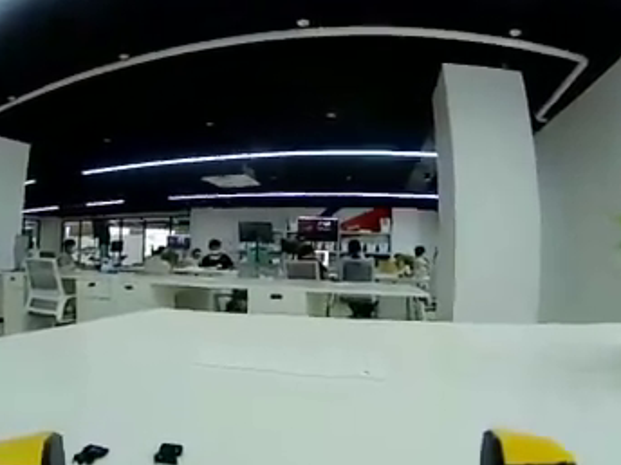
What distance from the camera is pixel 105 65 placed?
2.918 meters

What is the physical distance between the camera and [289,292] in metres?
2.644

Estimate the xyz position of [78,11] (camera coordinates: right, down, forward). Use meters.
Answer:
(-1.683, -1.765, 2.136)

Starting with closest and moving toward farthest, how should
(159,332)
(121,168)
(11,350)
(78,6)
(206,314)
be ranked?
(11,350) → (159,332) → (206,314) → (78,6) → (121,168)

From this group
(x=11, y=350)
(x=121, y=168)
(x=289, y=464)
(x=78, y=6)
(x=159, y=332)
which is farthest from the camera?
(x=121, y=168)

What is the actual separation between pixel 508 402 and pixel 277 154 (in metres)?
4.596

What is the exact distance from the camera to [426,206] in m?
5.210

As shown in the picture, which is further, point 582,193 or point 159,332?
point 582,193

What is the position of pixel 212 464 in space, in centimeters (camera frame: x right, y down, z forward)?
(-7.8, 18.9, 26.1)

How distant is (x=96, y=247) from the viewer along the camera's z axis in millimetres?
4951

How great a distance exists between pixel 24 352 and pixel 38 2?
2.818 metres

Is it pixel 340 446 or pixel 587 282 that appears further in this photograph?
pixel 587 282

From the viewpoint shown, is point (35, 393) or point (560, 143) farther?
point (560, 143)

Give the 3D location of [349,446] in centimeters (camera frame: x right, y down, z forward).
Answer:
(4.1, 19.9, 31.6)

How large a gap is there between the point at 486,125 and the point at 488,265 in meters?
1.138

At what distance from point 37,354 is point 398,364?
0.633 metres

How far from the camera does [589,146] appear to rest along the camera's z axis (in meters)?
2.484

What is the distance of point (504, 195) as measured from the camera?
2.734 meters

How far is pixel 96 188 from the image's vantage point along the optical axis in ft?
16.519

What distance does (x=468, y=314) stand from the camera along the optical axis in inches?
104.72

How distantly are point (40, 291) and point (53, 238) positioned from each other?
280.1cm

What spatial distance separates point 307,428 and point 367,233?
16.098 ft

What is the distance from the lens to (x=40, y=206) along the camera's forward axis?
4.911m
